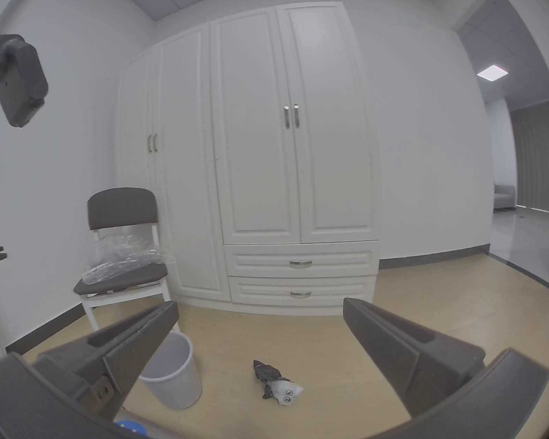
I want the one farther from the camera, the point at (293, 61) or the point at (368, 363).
The point at (293, 61).

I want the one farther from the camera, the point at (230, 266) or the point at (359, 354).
The point at (230, 266).

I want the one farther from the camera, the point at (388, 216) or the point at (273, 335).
The point at (388, 216).

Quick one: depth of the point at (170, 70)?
About 758 mm.

